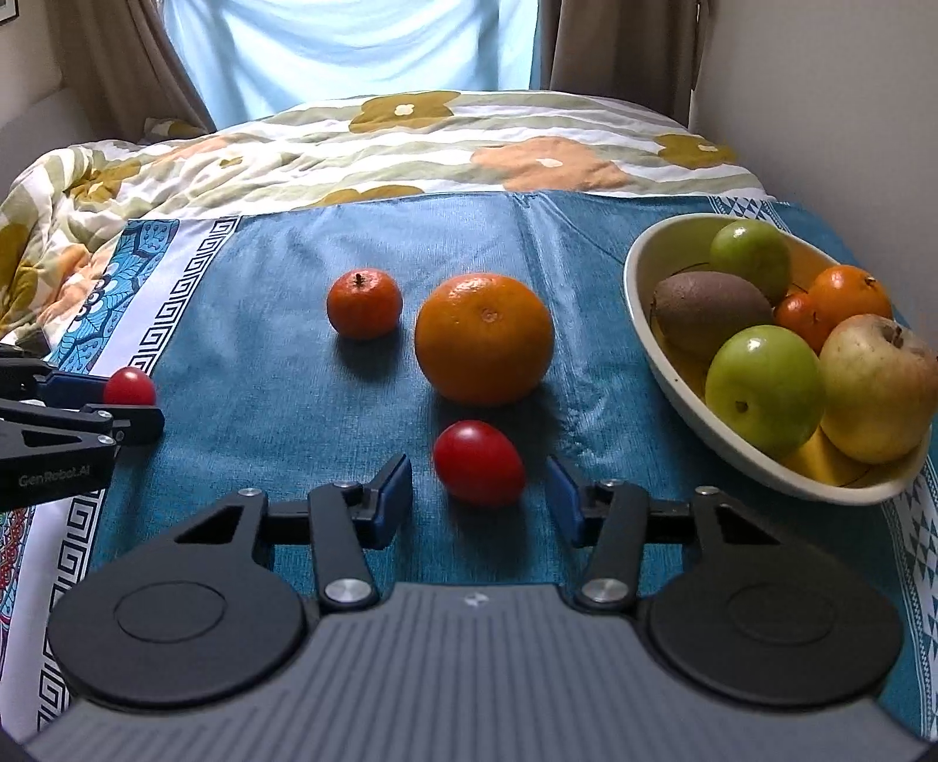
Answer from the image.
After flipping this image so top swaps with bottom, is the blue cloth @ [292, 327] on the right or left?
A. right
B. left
B
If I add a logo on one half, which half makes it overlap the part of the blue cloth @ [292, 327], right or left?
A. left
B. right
A
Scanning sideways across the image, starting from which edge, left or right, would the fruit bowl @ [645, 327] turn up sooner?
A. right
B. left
A
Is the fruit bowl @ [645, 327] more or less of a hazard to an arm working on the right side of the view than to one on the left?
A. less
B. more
B
